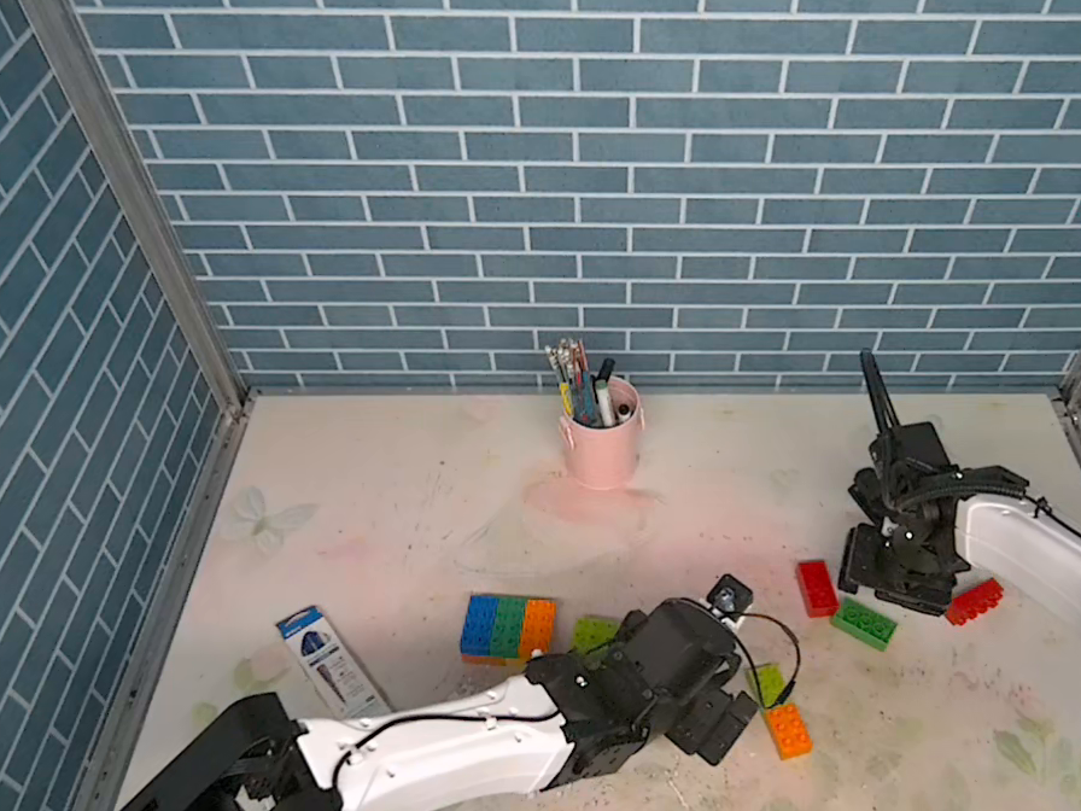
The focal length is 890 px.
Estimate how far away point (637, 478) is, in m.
1.150
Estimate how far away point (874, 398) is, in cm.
82.3
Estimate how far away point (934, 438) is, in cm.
80.7
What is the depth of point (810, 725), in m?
0.927
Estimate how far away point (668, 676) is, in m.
0.648
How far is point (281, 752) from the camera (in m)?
0.474
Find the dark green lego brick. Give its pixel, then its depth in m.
(512, 613), 0.969 m
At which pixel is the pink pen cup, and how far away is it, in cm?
(605, 457), 107.7 cm
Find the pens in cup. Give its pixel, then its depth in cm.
(583, 395), 103.6 cm
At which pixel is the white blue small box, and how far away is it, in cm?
(331, 664), 95.3 cm
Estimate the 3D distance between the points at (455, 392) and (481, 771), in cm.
81.0
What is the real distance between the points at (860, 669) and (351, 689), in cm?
54.8
